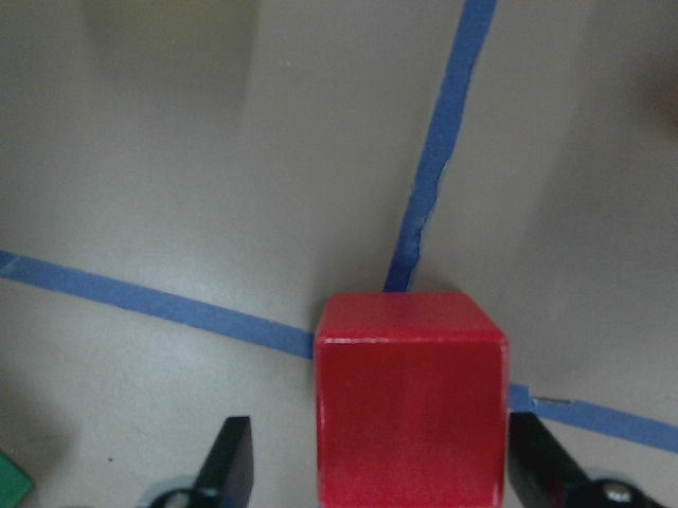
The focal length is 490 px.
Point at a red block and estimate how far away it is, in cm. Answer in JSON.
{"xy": [413, 364], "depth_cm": 12.4}
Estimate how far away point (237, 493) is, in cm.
13.0
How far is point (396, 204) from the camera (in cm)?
16.7
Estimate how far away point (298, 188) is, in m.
0.168
